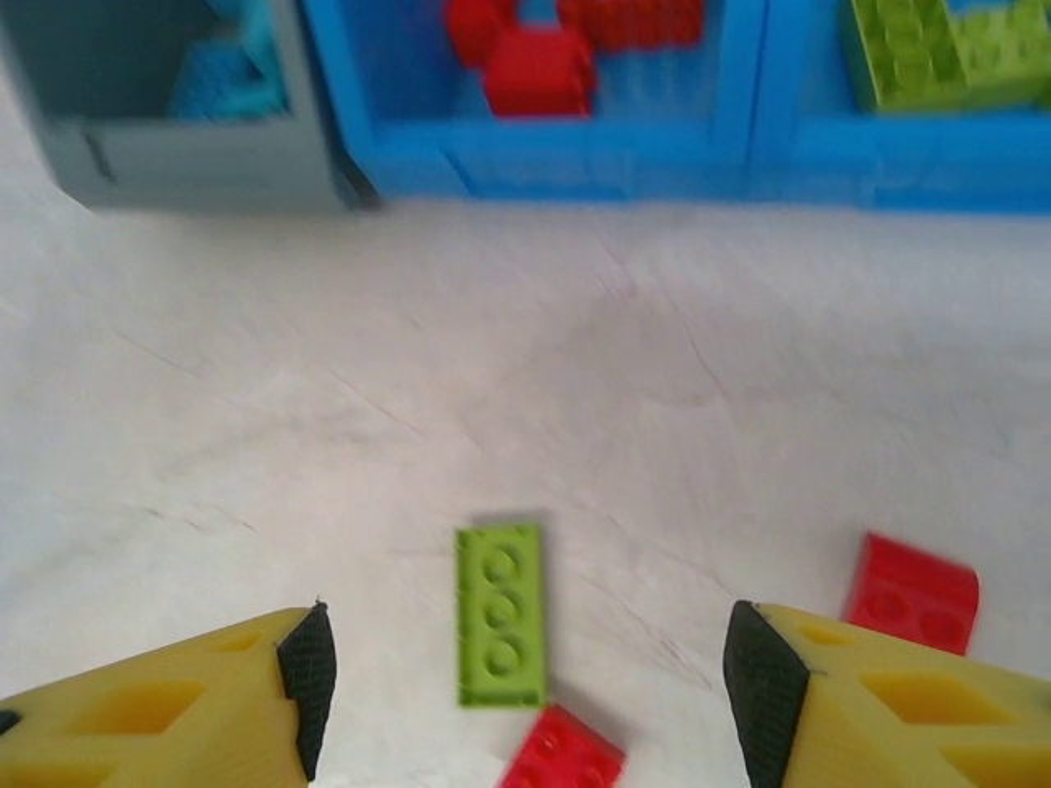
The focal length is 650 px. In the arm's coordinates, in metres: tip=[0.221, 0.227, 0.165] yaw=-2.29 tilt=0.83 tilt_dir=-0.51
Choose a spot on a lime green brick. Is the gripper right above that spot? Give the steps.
Lime green brick: pixel (498, 558)
Spot straight below the gripper: (623, 630)
Offset right in the image ≈ -0.044 m
Offset up in the image ≈ 0.026 m
Image right, in the arm's axes = (cos(yaw), sin(yaw)) = (cos(-2.29), sin(-2.29)) = (-0.659, -0.752)
Image up, in the arm's axes = (-sin(yaw), cos(yaw)) = (0.752, -0.659)
Move = offset right × image right + offset up × image up = -0.044 × (-0.659, -0.752) + 0.026 × (0.752, -0.659) = (0.049, 0.016) m
New position = tip + move = (0.221, 0.227) + (0.049, 0.016) = (0.270, 0.243) m
Length of the move = √(0.049² + 0.016²) = 0.052 m
Lined up (within 0.02 m)? 0.052 ≥ 0.02, so no
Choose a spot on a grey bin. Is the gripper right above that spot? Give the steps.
Grey bin: pixel (92, 64)
Spot straight below the gripper: (623, 630)
Offset right in the image ≈ -0.223 m
Offset up in the image ≈ 0.251 m
Image right, in the arm's axes = (cos(yaw), sin(yaw)) = (cos(-2.29), sin(-2.29)) = (-0.659, -0.752)
Image up, in the arm's axes = (-sin(yaw), cos(yaw)) = (0.752, -0.659)
Move = offset right × image right + offset up × image up = -0.223 × (-0.659, -0.752) + 0.251 × (0.752, -0.659) = (0.336, 0.002) m
New position = tip + move = (0.221, 0.227) + (0.336, 0.002) = (0.557, 0.229) m
Length of the move = √(0.336² + 0.002²) = 0.336 m
Lined up (within 0.02 m)? 0.336 ≥ 0.02, so no
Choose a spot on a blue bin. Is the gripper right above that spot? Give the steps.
Blue bin: pixel (665, 135)
Spot straight below the gripper: (623, 630)
Offset right in the image ≈ 0.031 m
Offset up in the image ≈ 0.162 m
Image right, in the arm's axes = (cos(yaw), sin(yaw)) = (cos(-2.29), sin(-2.29)) = (-0.659, -0.752)
Image up, in the arm's axes = (-sin(yaw), cos(yaw)) = (0.752, -0.659)
Move = offset right × image right + offset up × image up = 0.031 × (-0.659, -0.752) + 0.162 × (0.752, -0.659) = (0.101, -0.130) m
New position = tip + move = (0.221, 0.227) + (0.101, -0.130) = (0.322, 0.097) m
Length of the move = √(0.101² + (-0.130)²) = 0.165 m
Lined up (within 0.02 m)? 0.165 ≥ 0.02, so no
